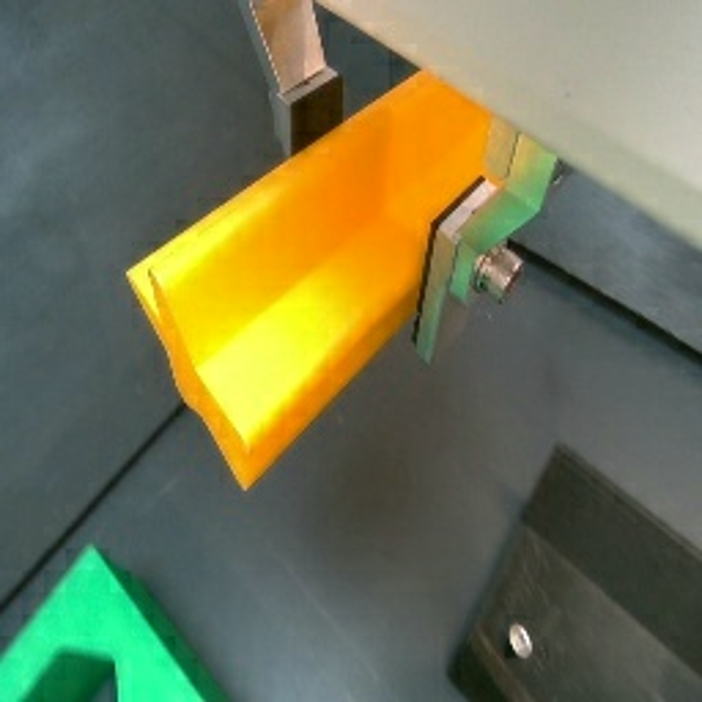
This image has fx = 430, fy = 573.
**Using depth, how far is the surface at (149, 47) from the surface at (61, 574)?
A: 26 centimetres B: 12 centimetres**
A

**Using depth, how far is the surface at (83, 593) from the surface at (72, 464)?
A: 16 centimetres B: 8 centimetres**
B

**Using depth, how far is the surface at (456, 420) from the surface at (28, 152)?
A: 16 centimetres B: 29 centimetres C: 98 centimetres D: 53 centimetres**
B

**Does the surface at (127, 505) lie beyond 12 centimetres of the camera?
A: No B: Yes**
B

